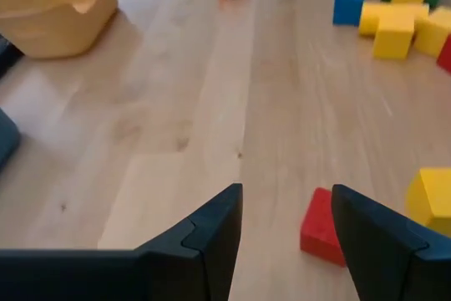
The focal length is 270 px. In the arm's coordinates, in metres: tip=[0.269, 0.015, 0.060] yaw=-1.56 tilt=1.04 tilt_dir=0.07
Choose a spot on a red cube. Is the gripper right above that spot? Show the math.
Red cube: at (321, 226)
Where the gripper would land: (291, 255)
Error right in the picture ≈ 0.017 m
Error up in the picture ≈ 0.006 m
Picture right, in the arm's axes = (cos(yaw), sin(yaw)) = (cos(-1.56), sin(-1.56)) = (0.011, -1.000)
Picture up, in the arm's axes = (-sin(yaw), cos(yaw)) = (1.000, 0.011)
Move = error right * picture right + error up * picture up = 0.017 * (0.011, -1.000) + 0.006 * (1.000, 0.011) = (0.006, -0.017) m
New position = tip + move = (0.269, 0.015) + (0.006, -0.017) = (0.275, -0.002) m
Distance to move = sqrt(0.006^2 + (-0.017)^2) = 0.018 m
Lined up (within 0.02 m)? 0.018 < 0.02, so yes
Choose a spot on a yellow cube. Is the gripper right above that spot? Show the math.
Yellow cube: at (450, 199)
Where the gripper would land: (291, 255)
Error right in the picture ≈ 0.085 m
Error up in the picture ≈ 0.016 m
Picture right, in the arm's axes = (cos(yaw), sin(yaw)) = (cos(-1.56), sin(-1.56)) = (0.011, -1.000)
Picture up, in the arm's axes = (-sin(yaw), cos(yaw)) = (1.000, 0.011)
Move = error right * picture right + error up * picture up = 0.085 * (0.011, -1.000) + 0.016 * (1.000, 0.011) = (0.017, -0.085) m
New position = tip + move = (0.269, 0.015) + (0.017, -0.085) = (0.286, -0.070) m
Distance to move = sqrt(0.017^2 + (-0.085)^2) = 0.087 m
Lined up (within 0.02 m)? 0.087 >= 0.02, so no
